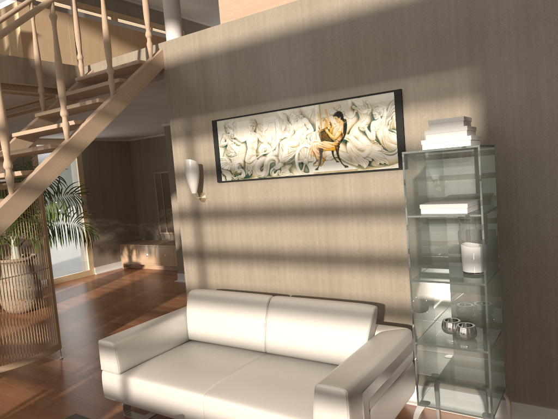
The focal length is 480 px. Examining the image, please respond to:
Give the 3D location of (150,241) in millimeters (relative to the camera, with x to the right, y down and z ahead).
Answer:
(-2371, 599, 8929)

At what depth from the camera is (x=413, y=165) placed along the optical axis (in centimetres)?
248

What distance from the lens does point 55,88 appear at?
4.39 meters

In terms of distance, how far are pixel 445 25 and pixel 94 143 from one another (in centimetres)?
729

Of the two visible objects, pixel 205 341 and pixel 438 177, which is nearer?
pixel 438 177

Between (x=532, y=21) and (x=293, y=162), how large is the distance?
1.65 metres

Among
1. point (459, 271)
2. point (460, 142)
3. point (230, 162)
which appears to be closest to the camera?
point (460, 142)

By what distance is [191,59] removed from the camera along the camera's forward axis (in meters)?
3.86

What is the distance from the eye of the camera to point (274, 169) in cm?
352

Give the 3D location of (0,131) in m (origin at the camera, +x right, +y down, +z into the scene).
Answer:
(-1.69, -0.48, 2.94)

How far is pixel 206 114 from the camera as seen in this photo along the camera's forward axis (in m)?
3.84

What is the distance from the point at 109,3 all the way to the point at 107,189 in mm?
3468

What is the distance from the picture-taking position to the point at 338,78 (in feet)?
10.4

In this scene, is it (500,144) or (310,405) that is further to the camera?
(500,144)

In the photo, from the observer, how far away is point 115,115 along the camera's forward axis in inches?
142

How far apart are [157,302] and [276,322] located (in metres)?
3.56

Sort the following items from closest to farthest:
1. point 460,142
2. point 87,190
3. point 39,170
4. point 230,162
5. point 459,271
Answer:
point 460,142 < point 459,271 < point 39,170 < point 230,162 < point 87,190

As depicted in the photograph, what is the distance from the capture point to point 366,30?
120 inches

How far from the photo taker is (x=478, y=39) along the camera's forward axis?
2.69 m

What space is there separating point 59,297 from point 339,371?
5859 mm

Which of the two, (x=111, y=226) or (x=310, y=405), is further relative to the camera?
(x=111, y=226)

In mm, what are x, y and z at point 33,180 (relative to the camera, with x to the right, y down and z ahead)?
(-1566, -183, 3083)

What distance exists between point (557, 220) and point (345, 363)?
1365 mm
